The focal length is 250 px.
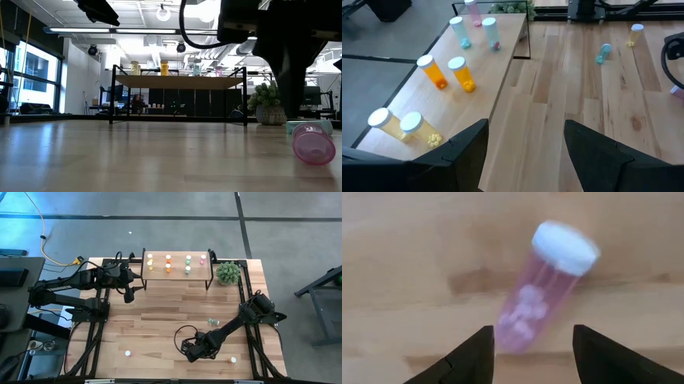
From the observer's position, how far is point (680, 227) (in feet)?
0.33

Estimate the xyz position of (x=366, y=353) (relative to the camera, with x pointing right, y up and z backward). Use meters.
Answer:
(-0.105, -0.047, -0.178)

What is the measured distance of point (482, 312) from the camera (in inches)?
5.50

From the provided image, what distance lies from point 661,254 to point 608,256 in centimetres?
2.2

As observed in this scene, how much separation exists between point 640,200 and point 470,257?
79 mm

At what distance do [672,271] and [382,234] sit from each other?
140 millimetres

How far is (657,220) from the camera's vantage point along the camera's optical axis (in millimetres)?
101

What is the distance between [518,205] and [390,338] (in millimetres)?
123

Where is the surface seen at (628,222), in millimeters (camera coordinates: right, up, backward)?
(48, 27, -104)

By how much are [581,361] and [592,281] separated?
0.04 meters

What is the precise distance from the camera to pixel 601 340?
86mm

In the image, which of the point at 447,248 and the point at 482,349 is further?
the point at 447,248

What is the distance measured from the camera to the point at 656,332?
12.5cm

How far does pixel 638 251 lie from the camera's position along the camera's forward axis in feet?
0.35

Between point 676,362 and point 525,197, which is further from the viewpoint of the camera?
point 676,362

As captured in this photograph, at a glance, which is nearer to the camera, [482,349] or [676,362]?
[482,349]

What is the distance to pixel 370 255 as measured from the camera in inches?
5.36

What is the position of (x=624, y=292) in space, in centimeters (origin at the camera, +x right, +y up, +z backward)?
(5.3, -0.2, -11.8)

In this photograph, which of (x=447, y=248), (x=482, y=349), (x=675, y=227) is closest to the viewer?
(x=482, y=349)

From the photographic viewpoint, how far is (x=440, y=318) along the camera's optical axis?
0.15 meters

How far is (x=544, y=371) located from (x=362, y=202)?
135 mm

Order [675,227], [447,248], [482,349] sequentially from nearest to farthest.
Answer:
[482,349] → [675,227] → [447,248]

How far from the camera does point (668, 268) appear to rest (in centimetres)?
10.9
